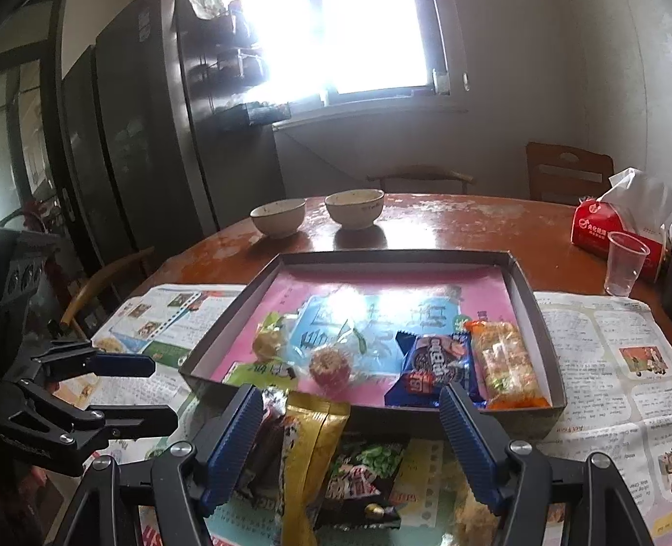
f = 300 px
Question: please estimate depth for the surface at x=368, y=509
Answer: About 125 mm

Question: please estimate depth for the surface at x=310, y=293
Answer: About 359 mm

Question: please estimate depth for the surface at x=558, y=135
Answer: About 982 mm

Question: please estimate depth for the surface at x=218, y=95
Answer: About 932 mm

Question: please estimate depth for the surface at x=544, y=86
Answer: About 899 mm

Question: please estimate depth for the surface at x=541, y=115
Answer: About 972 mm

